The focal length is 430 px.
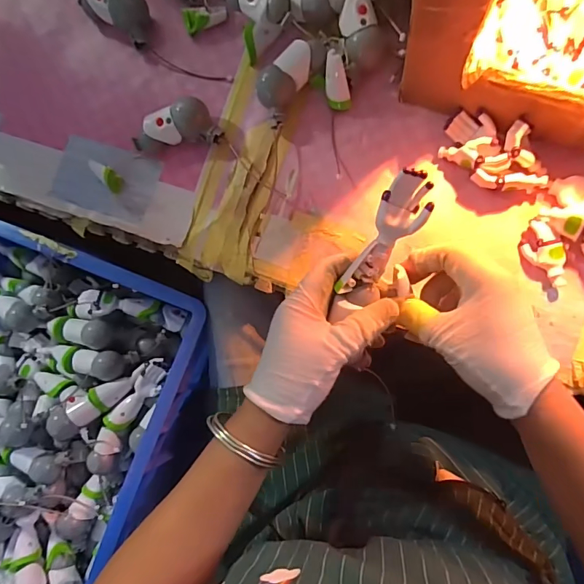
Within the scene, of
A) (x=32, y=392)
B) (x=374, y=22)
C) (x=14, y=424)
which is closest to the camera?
(x=374, y=22)

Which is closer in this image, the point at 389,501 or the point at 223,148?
the point at 389,501

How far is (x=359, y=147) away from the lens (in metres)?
0.409

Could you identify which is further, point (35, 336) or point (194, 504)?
point (35, 336)

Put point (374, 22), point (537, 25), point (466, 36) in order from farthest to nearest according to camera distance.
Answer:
point (374, 22) > point (537, 25) > point (466, 36)

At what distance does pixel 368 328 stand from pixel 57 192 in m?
0.355

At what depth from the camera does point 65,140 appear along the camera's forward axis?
0.465m

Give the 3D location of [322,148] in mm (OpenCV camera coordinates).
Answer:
(29, -134, 417)

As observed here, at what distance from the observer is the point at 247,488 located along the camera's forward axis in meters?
0.308

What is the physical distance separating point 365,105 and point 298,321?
23.5 cm

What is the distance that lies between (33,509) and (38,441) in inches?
3.33

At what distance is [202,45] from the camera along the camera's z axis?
0.454 metres

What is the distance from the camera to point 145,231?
0.428 m

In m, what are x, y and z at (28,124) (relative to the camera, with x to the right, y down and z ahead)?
(-0.277, -0.175, 0.471)

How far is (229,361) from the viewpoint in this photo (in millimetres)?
446

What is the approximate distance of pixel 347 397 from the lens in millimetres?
450

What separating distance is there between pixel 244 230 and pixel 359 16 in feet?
0.680

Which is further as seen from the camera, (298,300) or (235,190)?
(235,190)

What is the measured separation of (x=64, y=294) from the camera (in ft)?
1.909

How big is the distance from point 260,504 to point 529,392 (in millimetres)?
283

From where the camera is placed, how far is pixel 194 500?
30.1 centimetres

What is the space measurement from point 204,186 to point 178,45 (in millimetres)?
152

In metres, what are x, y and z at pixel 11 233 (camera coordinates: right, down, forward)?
(-0.321, -0.066, 0.504)
